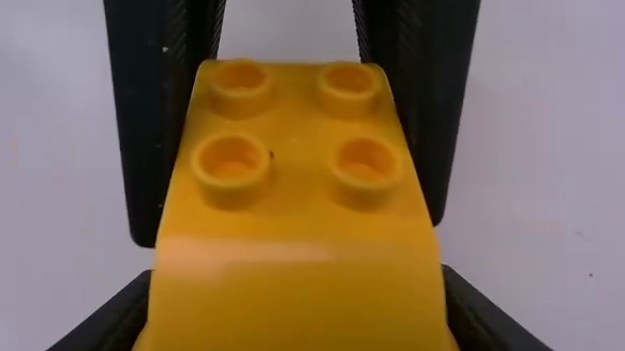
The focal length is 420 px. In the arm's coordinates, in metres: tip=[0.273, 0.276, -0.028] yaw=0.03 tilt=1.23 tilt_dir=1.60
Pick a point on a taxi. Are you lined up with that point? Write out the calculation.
Taxi: pixel (297, 209)
Where the gripper would land if lowered vertically: (295, 292)
Offset right in the image: about 0.001 m
Offset up in the image: about -0.011 m, after correcting for the viewing angle (in raw pixels, the point is above the landing spot)
Image right, in the arm's axes = (cos(yaw), sin(yaw)) = (cos(0.03), sin(0.03)) = (1.000, 0.030)
Image up, in the arm's axes = (-sin(yaw), cos(yaw)) = (-0.030, 1.000)
Move = offset right * image right + offset up * image up = 0.001 * (1.000, 0.030) + (-0.011) * (-0.030, 1.000) = (0.001, -0.011) m
Goal = tip + move = (0.273, 0.276) + (0.001, -0.011) = (0.274, 0.265) m
Distance to move = sqrt(0.001^2 + (-0.011)^2) = 0.011 m
Lined up (within 0.02 m)? 0.011 < 0.02, so yes
